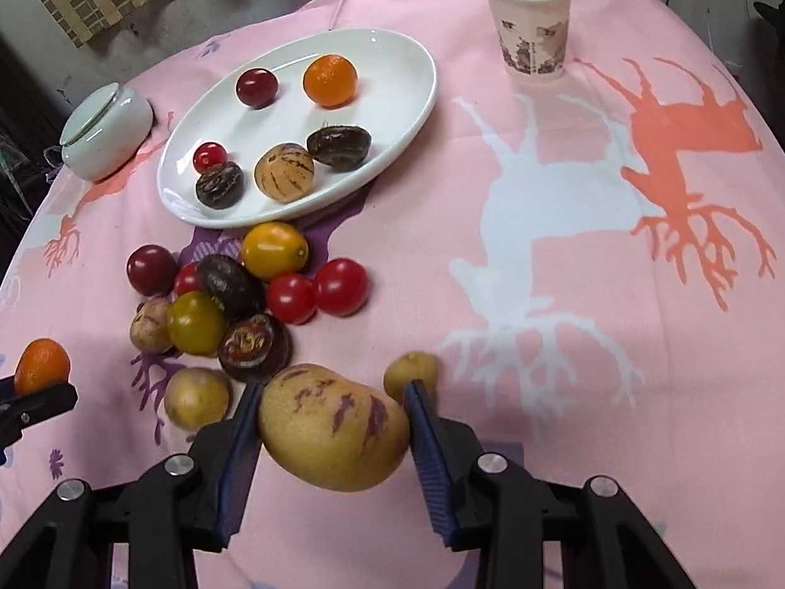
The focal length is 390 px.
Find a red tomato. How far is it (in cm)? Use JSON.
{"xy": [341, 280], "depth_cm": 20.8}
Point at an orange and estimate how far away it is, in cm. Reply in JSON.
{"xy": [330, 78], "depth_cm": 28.4}
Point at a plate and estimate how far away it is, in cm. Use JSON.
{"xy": [397, 72], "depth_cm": 29.6}
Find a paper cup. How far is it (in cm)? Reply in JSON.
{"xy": [530, 1], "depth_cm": 18.2}
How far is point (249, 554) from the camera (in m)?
0.174
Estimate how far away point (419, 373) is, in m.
0.174
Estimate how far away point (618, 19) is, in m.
0.245
